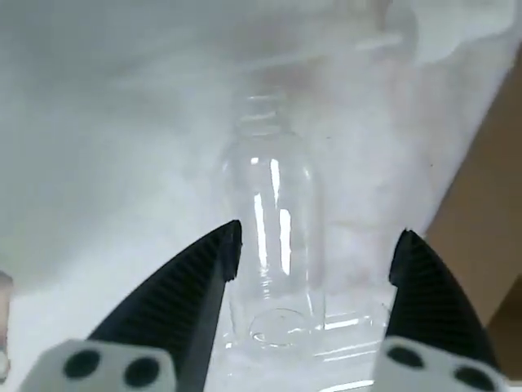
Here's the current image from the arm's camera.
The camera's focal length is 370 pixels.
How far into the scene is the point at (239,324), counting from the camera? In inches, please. About 7.4 in.
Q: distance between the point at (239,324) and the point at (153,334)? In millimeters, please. About 110 mm.
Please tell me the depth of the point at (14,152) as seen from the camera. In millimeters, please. About 140 mm.
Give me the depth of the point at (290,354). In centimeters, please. About 20.2 cm.
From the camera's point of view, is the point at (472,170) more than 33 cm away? No.
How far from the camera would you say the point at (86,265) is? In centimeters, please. About 16.2 cm.
